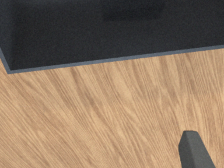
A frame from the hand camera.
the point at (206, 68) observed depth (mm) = 370
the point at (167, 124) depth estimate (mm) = 437
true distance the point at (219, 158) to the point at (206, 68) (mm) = 189
